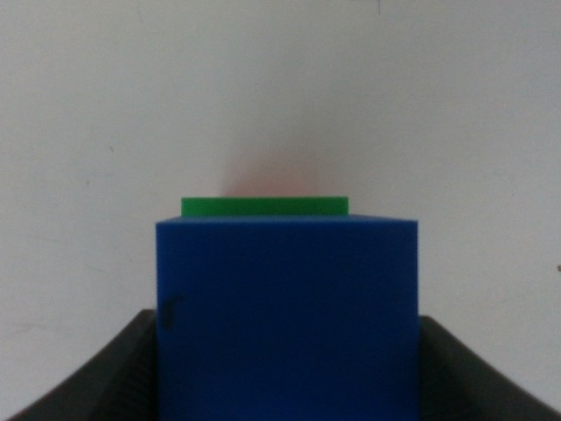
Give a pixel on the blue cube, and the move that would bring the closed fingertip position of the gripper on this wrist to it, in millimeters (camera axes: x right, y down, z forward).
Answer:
[286,316], offset (2, -12, -15)

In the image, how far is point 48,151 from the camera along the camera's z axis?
0.246m

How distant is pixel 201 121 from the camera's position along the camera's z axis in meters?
0.253

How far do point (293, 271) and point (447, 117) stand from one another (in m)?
0.184

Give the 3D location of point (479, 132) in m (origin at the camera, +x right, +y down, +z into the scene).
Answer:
(0.095, -0.037, 0.262)

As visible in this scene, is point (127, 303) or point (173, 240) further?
point (127, 303)

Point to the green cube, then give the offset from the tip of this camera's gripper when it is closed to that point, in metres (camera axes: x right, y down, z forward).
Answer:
(263,206), offset (-0.008, -0.035, 0.132)

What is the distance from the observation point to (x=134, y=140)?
250mm

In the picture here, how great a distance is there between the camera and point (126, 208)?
248 millimetres

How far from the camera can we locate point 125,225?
247mm

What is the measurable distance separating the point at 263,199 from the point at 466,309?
0.109 metres

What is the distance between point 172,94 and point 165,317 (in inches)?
6.78

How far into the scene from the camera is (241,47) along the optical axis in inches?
10.10

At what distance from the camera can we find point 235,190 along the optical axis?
25.2 cm

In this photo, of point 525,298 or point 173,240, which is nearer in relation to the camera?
point 173,240

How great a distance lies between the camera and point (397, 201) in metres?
0.258

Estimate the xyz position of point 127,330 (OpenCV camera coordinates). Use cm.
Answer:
(-3.1, 2.4, 10.6)

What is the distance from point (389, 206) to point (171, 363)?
17.6 cm
